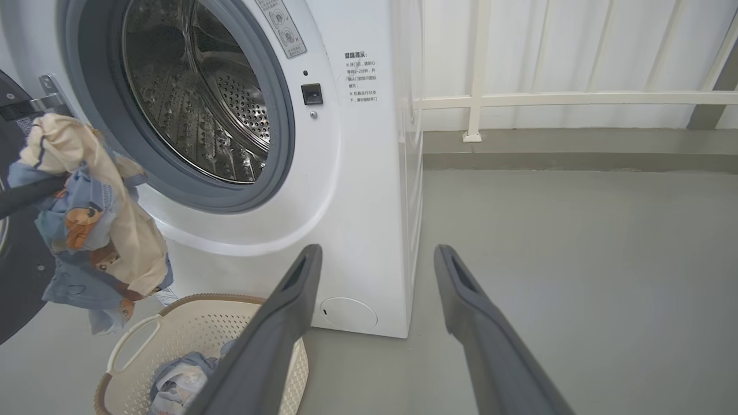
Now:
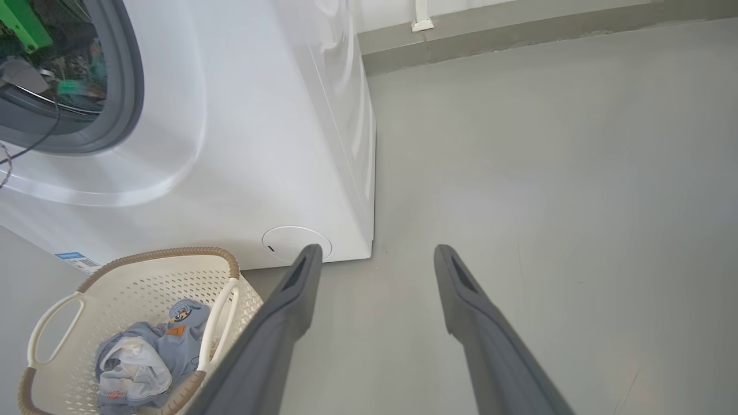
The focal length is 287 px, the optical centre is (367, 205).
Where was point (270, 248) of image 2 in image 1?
[324, 311]
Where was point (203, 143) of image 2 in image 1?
[311, 227]
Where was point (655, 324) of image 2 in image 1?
out of view
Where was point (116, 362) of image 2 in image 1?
[171, 384]
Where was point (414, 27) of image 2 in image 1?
[464, 138]
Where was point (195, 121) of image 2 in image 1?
[310, 211]
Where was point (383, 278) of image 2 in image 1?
[414, 361]
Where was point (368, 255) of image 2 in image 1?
[405, 335]
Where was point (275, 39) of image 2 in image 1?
[392, 181]
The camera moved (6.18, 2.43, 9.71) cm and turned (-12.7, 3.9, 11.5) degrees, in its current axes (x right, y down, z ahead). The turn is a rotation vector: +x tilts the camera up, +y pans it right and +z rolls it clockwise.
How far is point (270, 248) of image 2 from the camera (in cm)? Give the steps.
In image 1: (324, 311)
Lens distortion: small
With the camera's turn undone = (324, 311) rotated by (12.7, -3.9, -11.5) degrees = (322, 252)
Disparity in x = 322 - 270 = 52 px
Pixels from centre = 322 - 367 = -45 px
Depth = (focal length * move right - pixels from centre * move ahead) / disparity = (287 * 6.18 - (-45) * 9.71) / 52 = (1773.66 - (-436.95)) / 52 = 2210.61 / 52 = 42.5 cm
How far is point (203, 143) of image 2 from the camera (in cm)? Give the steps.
In image 1: (311, 227)
Lens distortion: small
With the camera's turn undone = (311, 227) rotated by (12.7, -3.9, -11.5) degrees = (289, 176)
Disparity in x = 289 - 203 = 86 px
Pixels from centre = 289 - 367 = -78 px
Depth = (focal length * move right - pixels from centre * move ahead) / disparity = (287 * 6.18 - (-78) * 9.71) / 86 = (1773.66 - (-757.38)) / 86 = 2531.04 / 86 = 29.4 cm
